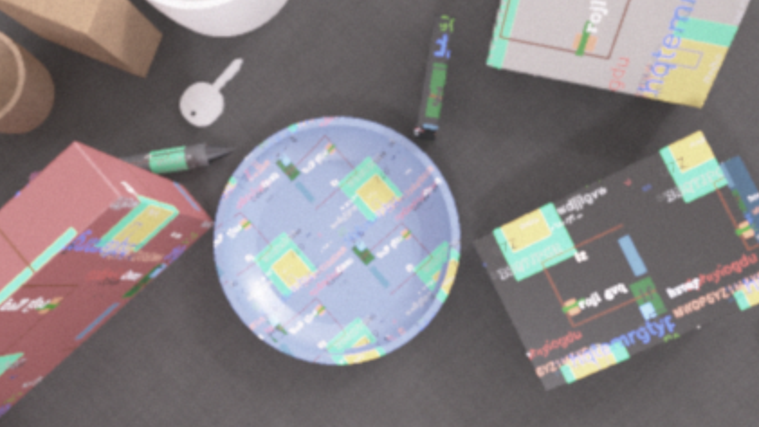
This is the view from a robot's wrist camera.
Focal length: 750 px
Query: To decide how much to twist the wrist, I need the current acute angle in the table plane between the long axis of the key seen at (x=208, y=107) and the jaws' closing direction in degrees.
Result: 48
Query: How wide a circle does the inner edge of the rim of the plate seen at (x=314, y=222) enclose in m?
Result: 0.145
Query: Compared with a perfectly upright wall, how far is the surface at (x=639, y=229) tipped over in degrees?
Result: 80
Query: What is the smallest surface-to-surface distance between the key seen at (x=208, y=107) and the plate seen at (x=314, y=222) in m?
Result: 0.041
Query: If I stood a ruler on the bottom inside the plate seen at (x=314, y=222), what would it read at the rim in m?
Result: 0.019
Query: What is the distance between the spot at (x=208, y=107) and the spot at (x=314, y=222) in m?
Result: 0.104
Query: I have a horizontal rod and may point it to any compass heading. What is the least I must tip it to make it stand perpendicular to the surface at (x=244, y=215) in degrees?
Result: 52
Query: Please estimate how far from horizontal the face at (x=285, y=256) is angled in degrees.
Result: 0
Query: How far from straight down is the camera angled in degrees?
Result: 6
